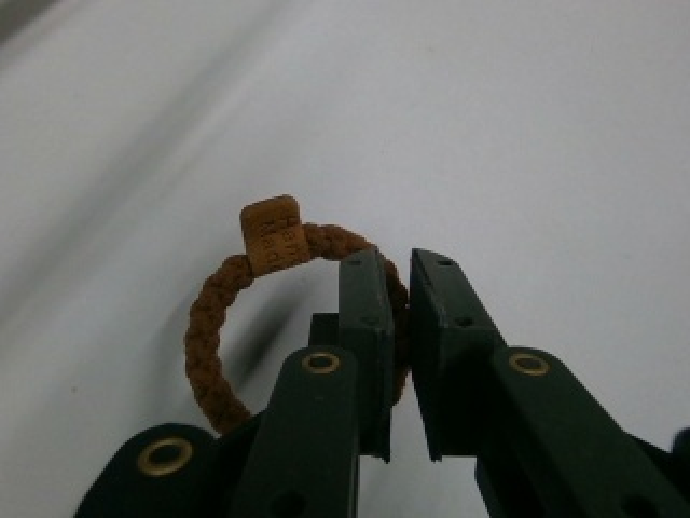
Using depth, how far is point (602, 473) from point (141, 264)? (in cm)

Straight line: 12.6 centimetres.

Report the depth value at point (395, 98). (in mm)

Roughly 170 millimetres from the viewpoint.

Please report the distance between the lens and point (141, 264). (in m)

Approximately 0.138 metres.

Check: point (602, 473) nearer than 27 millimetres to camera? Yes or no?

no

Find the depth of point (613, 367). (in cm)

Depth: 14.4 centimetres.

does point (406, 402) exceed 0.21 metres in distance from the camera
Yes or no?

no

